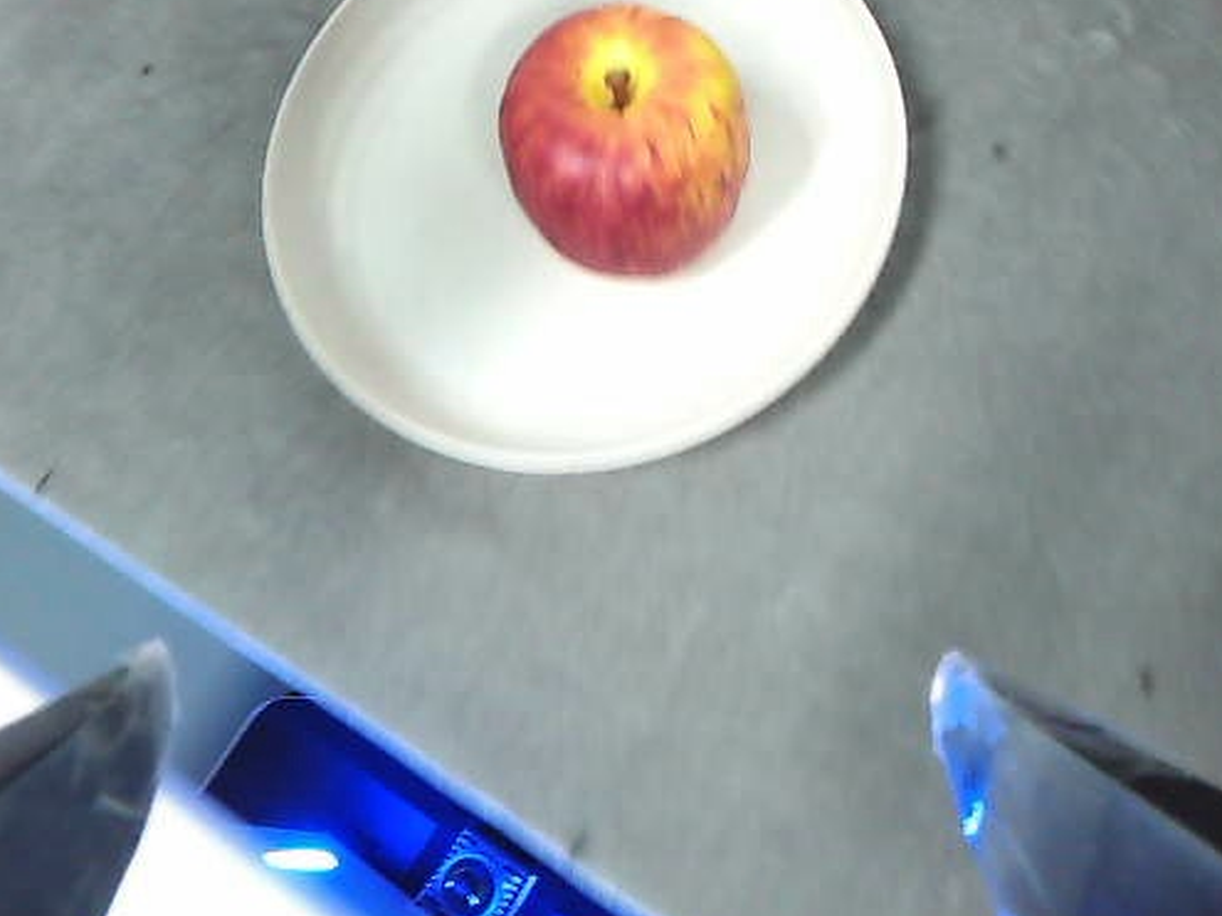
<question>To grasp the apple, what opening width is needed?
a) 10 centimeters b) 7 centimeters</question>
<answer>b</answer>
